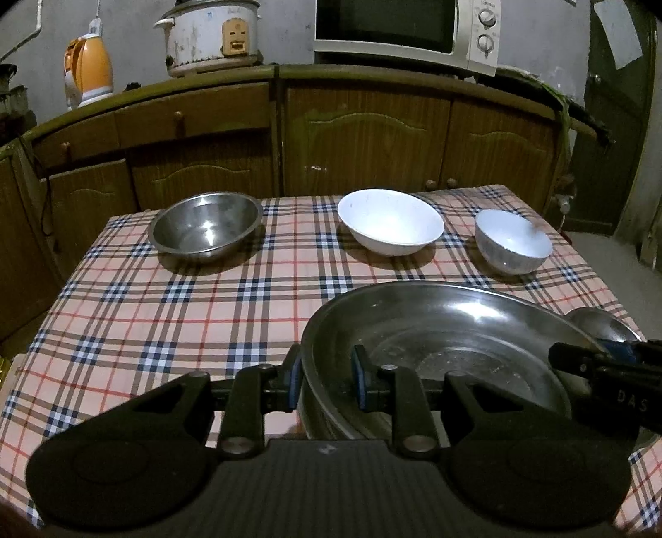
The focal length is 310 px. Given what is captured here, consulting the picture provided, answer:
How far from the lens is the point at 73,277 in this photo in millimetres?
370

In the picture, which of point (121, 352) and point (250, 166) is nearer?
point (121, 352)

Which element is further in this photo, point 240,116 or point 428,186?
point 428,186

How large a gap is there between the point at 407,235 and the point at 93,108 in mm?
788

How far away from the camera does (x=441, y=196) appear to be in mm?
614

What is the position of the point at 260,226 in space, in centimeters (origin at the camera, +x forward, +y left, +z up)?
(48.8, 11.3, 9.1)

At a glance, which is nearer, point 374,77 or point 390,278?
point 390,278

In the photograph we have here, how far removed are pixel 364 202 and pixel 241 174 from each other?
36.0 centimetres

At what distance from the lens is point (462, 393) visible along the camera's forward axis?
0.270 ft

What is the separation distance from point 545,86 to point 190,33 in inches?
36.92

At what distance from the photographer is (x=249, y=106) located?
0.557 meters

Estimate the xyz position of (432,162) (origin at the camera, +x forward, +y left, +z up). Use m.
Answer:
(0.678, -0.248, 0.290)

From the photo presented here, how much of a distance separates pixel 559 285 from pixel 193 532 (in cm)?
54.3

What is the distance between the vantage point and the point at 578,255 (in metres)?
0.460

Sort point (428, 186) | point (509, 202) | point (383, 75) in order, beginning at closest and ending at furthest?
point (383, 75) < point (509, 202) < point (428, 186)

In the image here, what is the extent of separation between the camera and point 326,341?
0.588 ft

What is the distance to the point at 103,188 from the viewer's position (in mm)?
635

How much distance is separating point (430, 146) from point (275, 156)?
14.26 inches

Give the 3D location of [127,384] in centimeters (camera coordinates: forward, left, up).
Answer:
(25.9, 21.1, -10.6)

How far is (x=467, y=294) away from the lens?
0.773 ft

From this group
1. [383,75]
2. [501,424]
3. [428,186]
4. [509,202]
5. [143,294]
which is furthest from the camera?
[428,186]

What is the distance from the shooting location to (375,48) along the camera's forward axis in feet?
1.842

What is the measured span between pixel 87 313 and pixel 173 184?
457 mm
